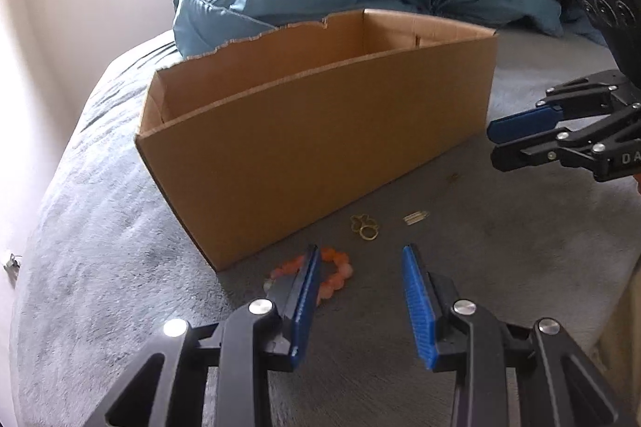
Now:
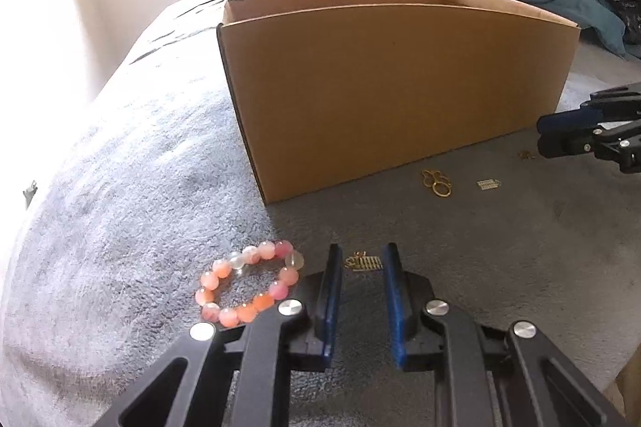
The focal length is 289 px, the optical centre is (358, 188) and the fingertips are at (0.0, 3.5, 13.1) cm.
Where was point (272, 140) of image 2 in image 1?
[205, 218]
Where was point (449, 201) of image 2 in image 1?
[377, 242]
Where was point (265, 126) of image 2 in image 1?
[195, 207]
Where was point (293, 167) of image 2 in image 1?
[230, 237]
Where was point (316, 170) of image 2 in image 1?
[252, 235]
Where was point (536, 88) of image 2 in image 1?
[457, 106]
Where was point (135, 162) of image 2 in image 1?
[102, 241]
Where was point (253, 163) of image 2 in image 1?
[195, 241]
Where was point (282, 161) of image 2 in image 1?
[221, 233]
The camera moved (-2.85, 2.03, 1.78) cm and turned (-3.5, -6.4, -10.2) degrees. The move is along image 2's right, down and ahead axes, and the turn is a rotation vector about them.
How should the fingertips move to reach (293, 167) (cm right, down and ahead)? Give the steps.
Same point in image 1: (230, 237)
Lens distortion: too large to triangulate
Depth ≈ 16.4 cm
Right of the camera = (x - centre x) × depth / focal length = (293 - 358) × 16.4 / 289 = -3.7 cm
Down from the camera = (y - centre y) × depth / focal length = (167 - 188) × 16.4 / 289 = -1.2 cm
From the fingertips = (right, down, depth) - fingertips = (-3.7, -1.2, 16.4) - (0.0, 3.5, 13.1) = (-3.7, -4.7, 3.3) cm
Is that point where the fingertips would close? no
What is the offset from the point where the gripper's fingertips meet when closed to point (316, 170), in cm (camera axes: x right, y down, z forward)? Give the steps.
Same point in image 1: (252, 235)
Lens distortion: too large to triangulate
Depth ≈ 17.1 cm
Right of the camera = (x - centre x) × depth / focal length = (316 - 358) × 17.1 / 289 = -2.5 cm
Down from the camera = (y - centre y) × depth / focal length = (170 - 188) × 17.1 / 289 = -1.1 cm
From the fingertips = (right, down, depth) - fingertips = (-2.5, -1.1, 17.1) - (0.0, 3.5, 13.1) = (-2.5, -4.6, 4.0) cm
Is that point where the fingertips would close? no
